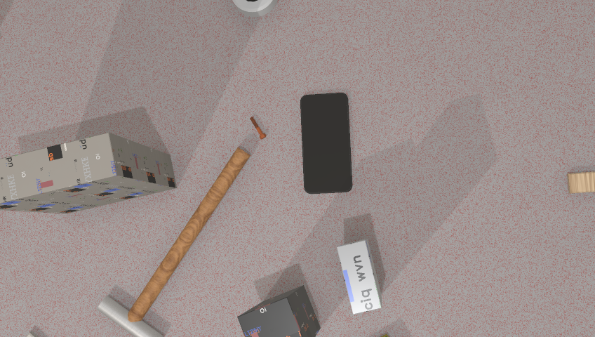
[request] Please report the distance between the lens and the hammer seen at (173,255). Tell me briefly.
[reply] Somewhere near 1.109 metres.
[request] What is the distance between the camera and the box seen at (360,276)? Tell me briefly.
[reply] About 0.910 metres from the camera.
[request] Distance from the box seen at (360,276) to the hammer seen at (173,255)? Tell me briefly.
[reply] The distance is about 0.338 metres.
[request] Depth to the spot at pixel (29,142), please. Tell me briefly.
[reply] It's about 1.179 metres away.
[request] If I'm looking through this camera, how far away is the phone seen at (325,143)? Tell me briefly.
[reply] Estimated at 1.114 metres.
